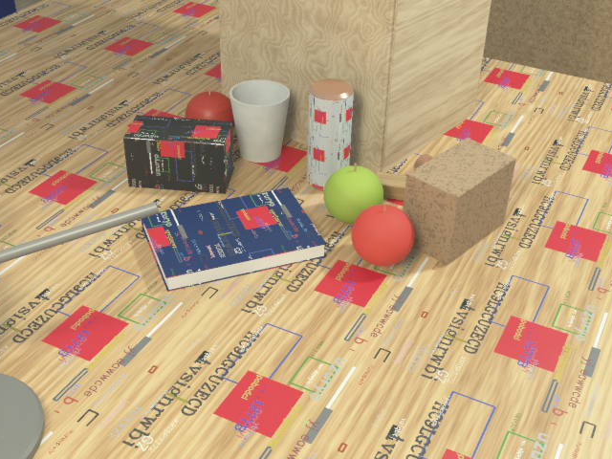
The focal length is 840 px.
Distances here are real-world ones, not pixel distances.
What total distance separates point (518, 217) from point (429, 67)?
22.7 cm

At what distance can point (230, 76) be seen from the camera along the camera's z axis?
119.7 cm

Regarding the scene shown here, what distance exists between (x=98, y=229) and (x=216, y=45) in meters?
0.856

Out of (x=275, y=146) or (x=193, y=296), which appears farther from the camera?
(x=275, y=146)

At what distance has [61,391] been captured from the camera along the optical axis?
77.4cm

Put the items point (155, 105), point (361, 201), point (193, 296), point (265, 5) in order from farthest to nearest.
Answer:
point (155, 105) → point (265, 5) → point (361, 201) → point (193, 296)

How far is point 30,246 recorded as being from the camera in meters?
0.631

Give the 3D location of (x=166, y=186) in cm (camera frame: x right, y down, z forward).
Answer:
(-17.4, -5.3, 105.5)

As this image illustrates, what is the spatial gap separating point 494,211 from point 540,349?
20.1 cm

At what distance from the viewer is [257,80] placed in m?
1.118

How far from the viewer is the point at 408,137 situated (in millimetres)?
1115

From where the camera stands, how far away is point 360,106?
1.063m

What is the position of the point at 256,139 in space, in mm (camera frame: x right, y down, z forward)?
(-64, -117, 1091)

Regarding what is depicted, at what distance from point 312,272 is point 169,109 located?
434mm

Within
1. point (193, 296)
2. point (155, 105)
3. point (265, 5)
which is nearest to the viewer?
point (193, 296)

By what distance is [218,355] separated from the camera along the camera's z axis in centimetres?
81.7

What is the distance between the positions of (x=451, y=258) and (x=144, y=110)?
53.5 centimetres

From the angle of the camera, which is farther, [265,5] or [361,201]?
[265,5]

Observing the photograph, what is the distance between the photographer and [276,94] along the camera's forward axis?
1.119m

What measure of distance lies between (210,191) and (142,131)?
0.363 feet

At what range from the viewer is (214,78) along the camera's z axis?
132.5cm

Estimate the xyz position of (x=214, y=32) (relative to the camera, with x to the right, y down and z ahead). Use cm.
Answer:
(-16.0, -34.5, 147.8)

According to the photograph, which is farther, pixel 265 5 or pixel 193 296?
pixel 265 5
